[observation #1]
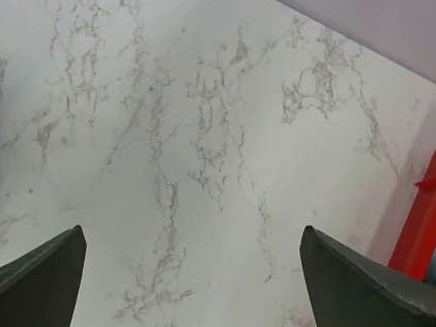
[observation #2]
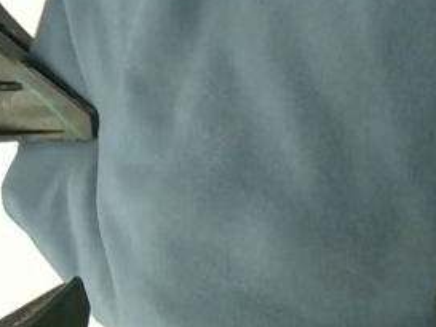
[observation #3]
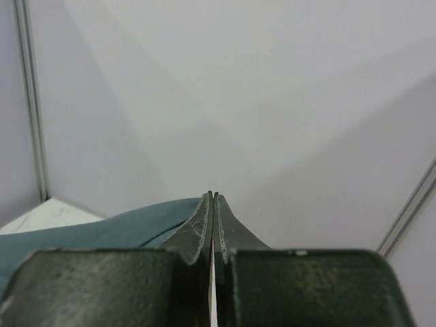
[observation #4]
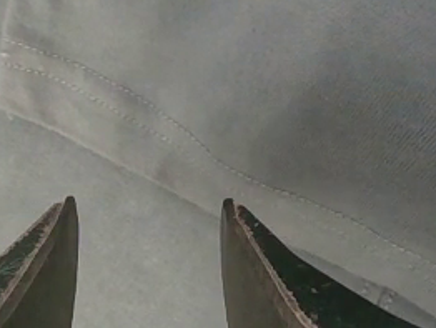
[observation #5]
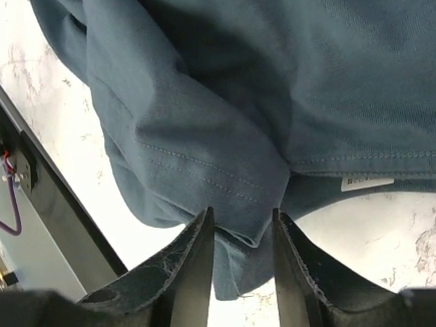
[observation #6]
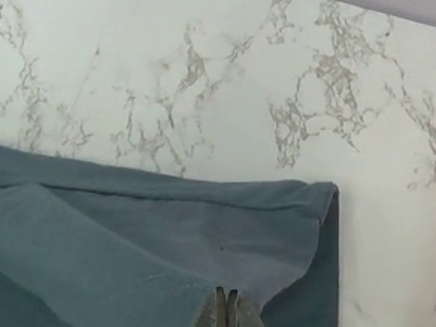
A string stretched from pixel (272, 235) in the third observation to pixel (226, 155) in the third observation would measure 29.0 cm.
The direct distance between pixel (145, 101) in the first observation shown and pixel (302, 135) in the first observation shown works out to 17.9 cm.
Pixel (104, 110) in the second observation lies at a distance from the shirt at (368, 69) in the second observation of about 12.3 cm.
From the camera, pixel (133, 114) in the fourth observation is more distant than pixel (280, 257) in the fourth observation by 6.6 cm.
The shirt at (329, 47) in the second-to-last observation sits 14.6 cm from the camera.
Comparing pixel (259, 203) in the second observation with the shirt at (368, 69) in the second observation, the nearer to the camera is the shirt at (368, 69) in the second observation.
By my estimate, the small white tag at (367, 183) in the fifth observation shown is 16.4 cm from the camera.
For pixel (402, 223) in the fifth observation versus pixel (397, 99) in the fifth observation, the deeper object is pixel (402, 223) in the fifth observation.
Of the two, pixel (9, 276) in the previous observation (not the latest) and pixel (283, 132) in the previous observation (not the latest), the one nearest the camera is pixel (283, 132) in the previous observation (not the latest).
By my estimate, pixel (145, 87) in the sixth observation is 42.0 cm from the camera.
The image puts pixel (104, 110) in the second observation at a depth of 24.6 cm.
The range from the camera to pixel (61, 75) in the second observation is 27.3 cm.
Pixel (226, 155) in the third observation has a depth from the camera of 78.3 cm.
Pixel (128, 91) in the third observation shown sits 80.8 cm from the camera.
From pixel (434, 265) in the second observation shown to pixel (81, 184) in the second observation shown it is 15.8 cm.
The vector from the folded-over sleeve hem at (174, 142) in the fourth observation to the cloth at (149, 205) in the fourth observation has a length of 2.0 cm.
